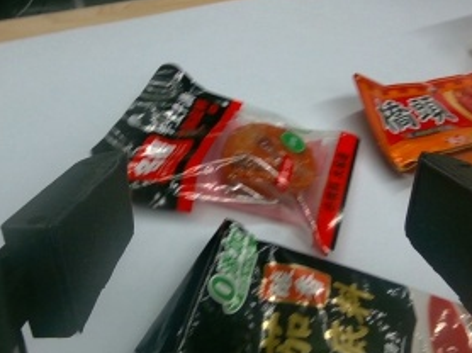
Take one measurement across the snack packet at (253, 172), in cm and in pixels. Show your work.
Real span: about 15.0 cm
Edges: (120, 121), (341, 206)
Apparent span = sqrt((341 - 120)^2 + (206 - 121)^2) = 237 px
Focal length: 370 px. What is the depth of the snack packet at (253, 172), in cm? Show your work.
Distance from the camera = focal length * real span / apparent span = 370 * 15.0 / 237 = 23.4 cm
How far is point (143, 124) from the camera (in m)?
0.244
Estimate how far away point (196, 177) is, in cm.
21.2
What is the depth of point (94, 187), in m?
0.080
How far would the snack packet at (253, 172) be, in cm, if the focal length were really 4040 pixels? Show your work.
Distance from the camera = focal length * real span / apparent span = 4040 * 15.0 / 237 = 255.7 cm
